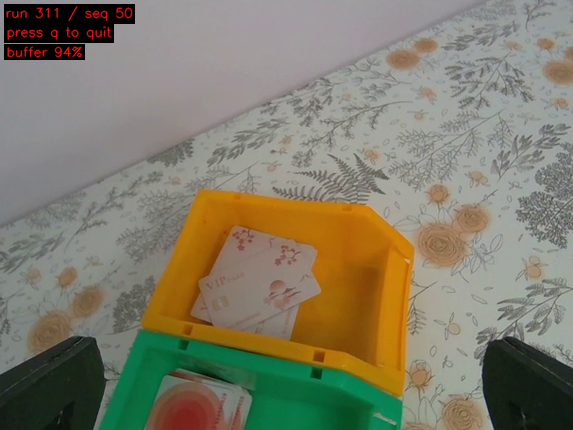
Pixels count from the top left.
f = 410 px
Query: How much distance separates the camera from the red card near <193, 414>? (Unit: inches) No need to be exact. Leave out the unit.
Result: 11
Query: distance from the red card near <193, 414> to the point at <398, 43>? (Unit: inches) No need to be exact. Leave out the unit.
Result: 19
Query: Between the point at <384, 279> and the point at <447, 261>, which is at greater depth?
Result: point at <447, 261>
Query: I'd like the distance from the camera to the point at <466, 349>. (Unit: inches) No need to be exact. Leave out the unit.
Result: 13
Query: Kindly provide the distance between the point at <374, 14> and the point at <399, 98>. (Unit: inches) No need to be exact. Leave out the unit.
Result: 4
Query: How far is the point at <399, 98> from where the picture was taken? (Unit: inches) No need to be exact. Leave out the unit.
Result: 19
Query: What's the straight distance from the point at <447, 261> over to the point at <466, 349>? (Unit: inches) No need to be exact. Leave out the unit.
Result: 3
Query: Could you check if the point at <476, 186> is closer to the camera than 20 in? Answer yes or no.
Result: yes
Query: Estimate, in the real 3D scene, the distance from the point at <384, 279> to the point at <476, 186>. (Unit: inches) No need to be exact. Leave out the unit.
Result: 6
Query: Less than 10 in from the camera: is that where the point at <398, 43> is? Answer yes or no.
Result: no
